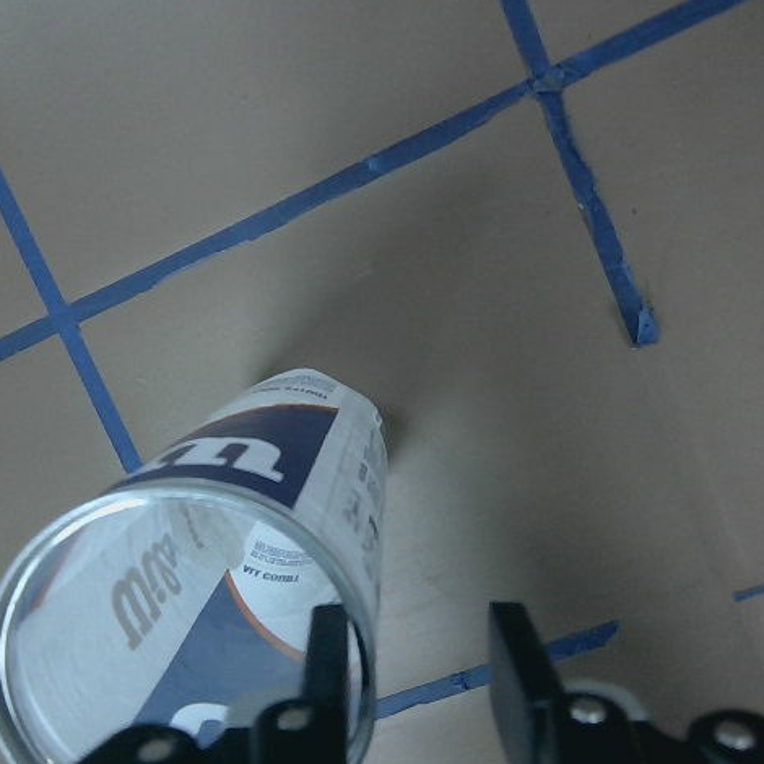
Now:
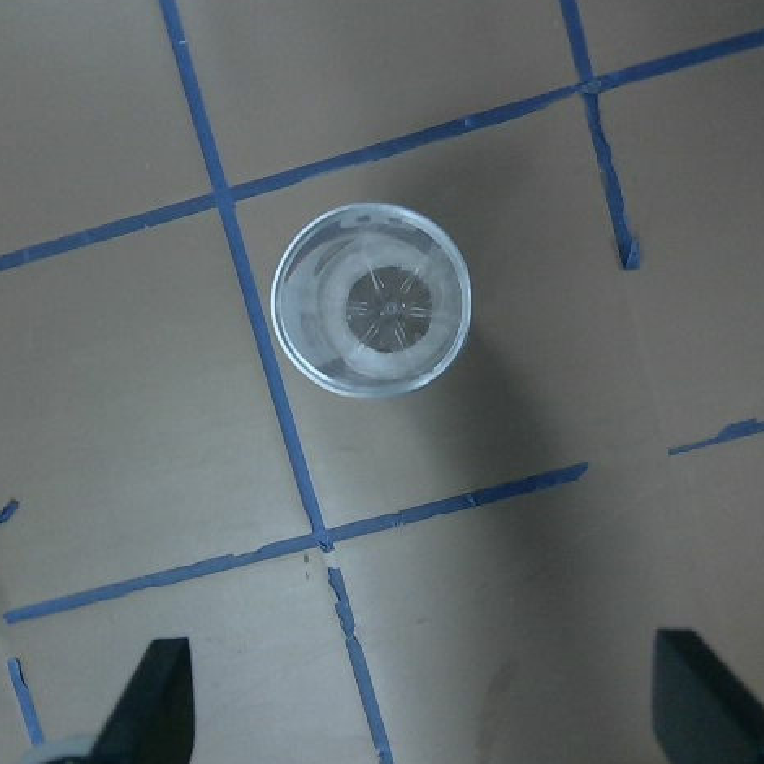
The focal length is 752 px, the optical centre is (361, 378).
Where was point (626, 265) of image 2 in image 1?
[637, 340]
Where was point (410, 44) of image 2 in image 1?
[274, 65]
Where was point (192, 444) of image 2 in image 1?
hidden
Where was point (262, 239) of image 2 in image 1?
[123, 366]
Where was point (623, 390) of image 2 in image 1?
[657, 517]
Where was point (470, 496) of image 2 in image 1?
[458, 678]
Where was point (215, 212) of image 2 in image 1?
[56, 339]
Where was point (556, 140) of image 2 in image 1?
[508, 171]
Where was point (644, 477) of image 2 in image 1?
[703, 632]
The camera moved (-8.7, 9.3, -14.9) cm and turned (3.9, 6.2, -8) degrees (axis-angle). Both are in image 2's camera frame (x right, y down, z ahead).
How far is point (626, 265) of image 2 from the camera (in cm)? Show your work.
Same point in image 1: (637, 340)
Lens distortion: small
With the camera's turn undone = (637, 340) rotated by (-3.9, -6.2, 8) degrees = (547, 423)
Shift in y = 423 − 265 = 158 px
Pixels from centre = 423 − 378 = 45 px
Depth = (focal length × move down − pixels from centre × move ahead) / shift = (752 × 9.3 − 45 × (-14.9)) / 158 = (6993.6 − (-670.5)) / 158 = 7664.1 / 158 = 48.5 cm
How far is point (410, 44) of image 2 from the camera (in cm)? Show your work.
Same point in image 1: (274, 65)
Lens distortion: small
With the camera's turn undone = (274, 65) rotated by (-3.9, -6.2, 8) degrees = (235, 105)
Shift in x = 235 − 410 = -175 px
Pixels from centre = 235 − 361 = -126 px
Depth = (focal length × move right − pixels from centre × move ahead) / shift = (752 × (-8.7) − (-126) × (-14.9)) / (-175) = (-6542.4 − 1877.4) / (-175) = -8419.8 / (-175) = 48.1 cm
